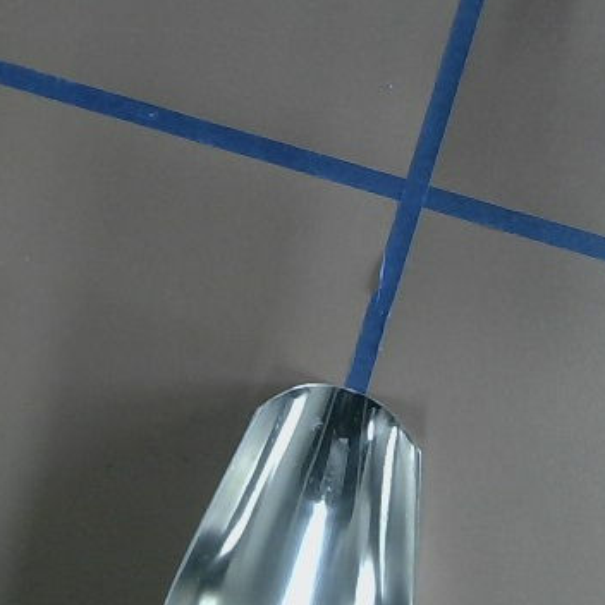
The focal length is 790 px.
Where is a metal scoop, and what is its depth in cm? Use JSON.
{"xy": [291, 592], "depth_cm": 31.6}
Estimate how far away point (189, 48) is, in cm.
34.3
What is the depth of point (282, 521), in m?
0.32
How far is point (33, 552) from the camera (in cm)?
34.2
